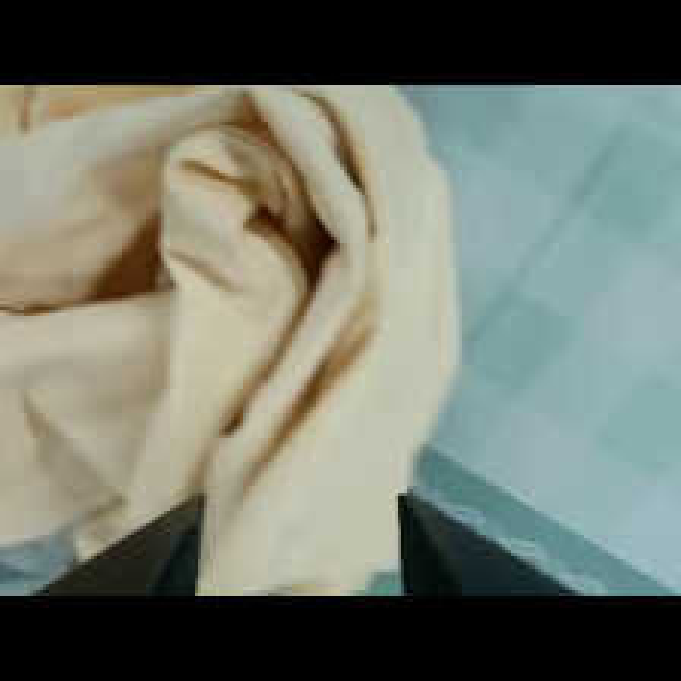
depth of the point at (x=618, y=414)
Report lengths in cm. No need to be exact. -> 31cm.
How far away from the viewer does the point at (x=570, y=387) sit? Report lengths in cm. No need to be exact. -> 31cm, roughly.
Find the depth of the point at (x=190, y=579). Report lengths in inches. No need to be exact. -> Estimated at 7in.
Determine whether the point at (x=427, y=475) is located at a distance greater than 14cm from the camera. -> yes
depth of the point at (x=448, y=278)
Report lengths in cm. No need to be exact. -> About 29cm.
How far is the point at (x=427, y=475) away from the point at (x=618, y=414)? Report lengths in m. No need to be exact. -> About 0.09m.
